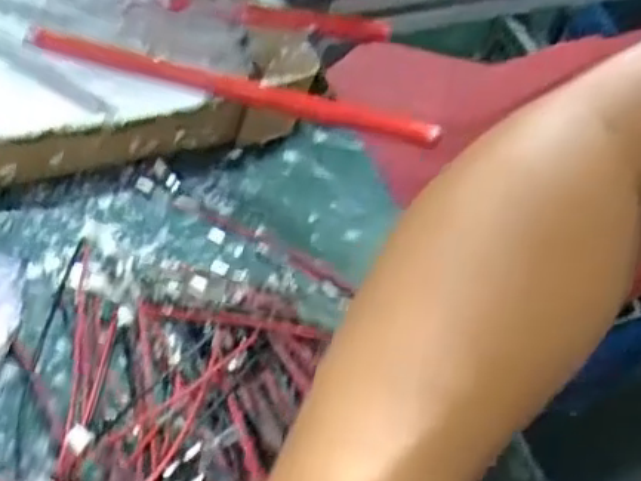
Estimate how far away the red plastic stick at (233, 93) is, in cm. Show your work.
Opposite edges: (29, 38), (438, 140)
Real span ≈ 18.9 cm
Span in the image = √((438 − 29)² + (140 − 38)²) = 422 px
Focal length ≈ 860 px
Depth = focal length × real span ÷ span in the image = 860 × 18.9 ÷ 422 = 38.5 cm
